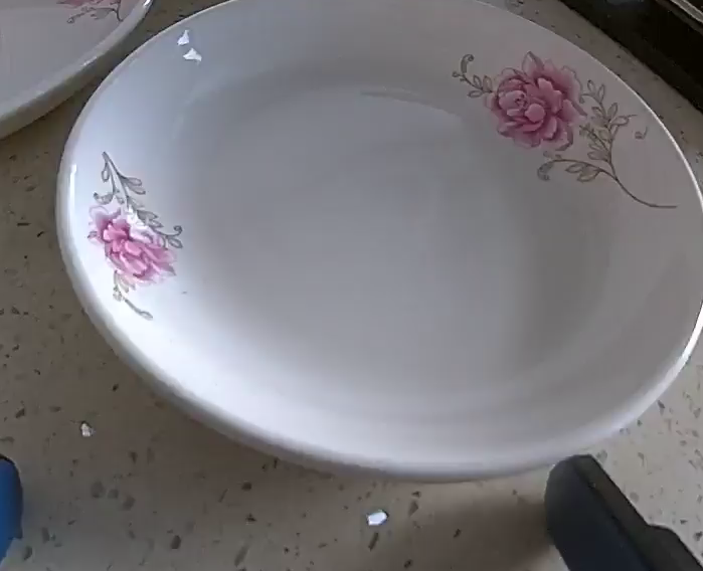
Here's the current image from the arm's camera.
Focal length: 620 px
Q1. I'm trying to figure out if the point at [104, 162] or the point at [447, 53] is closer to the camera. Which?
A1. The point at [104, 162]

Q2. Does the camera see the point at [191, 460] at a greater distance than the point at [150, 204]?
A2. No

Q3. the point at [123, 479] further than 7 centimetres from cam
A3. Yes

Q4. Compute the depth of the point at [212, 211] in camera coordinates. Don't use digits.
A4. Fifteen centimetres

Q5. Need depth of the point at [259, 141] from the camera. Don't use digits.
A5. Seventeen centimetres

